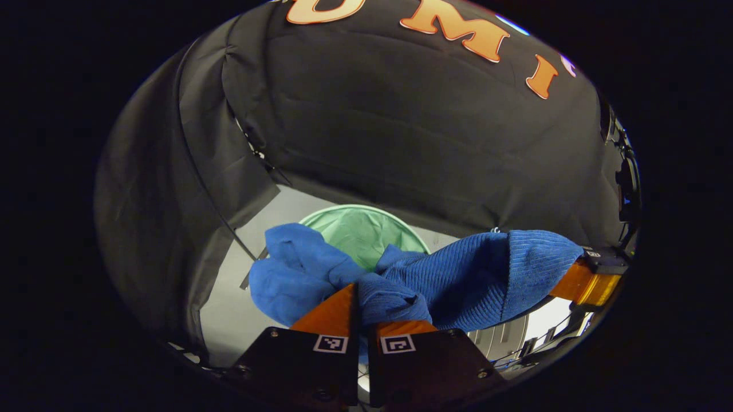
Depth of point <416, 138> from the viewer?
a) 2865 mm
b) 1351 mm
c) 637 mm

c

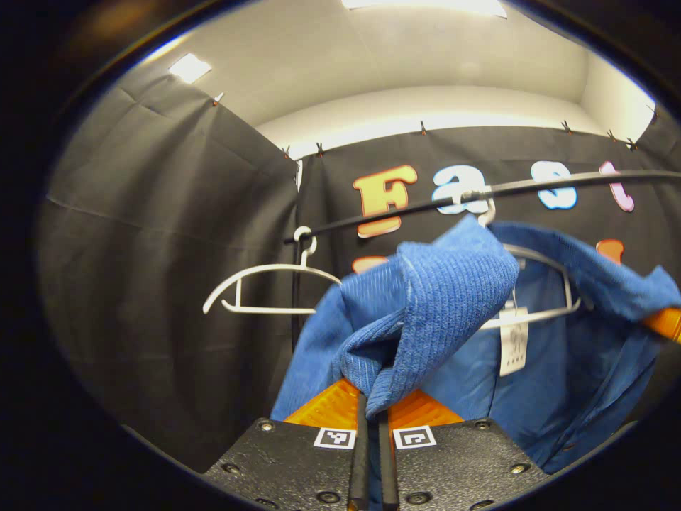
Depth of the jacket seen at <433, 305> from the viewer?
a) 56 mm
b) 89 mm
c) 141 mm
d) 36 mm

b

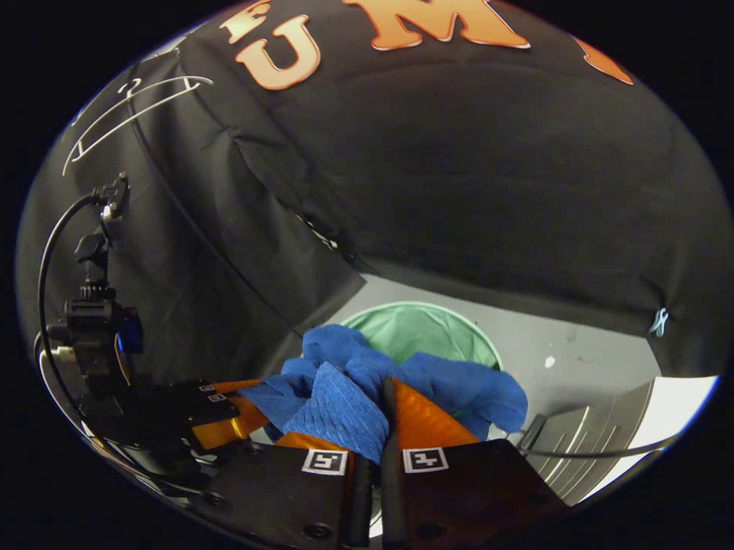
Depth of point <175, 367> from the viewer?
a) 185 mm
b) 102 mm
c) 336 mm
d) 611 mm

d

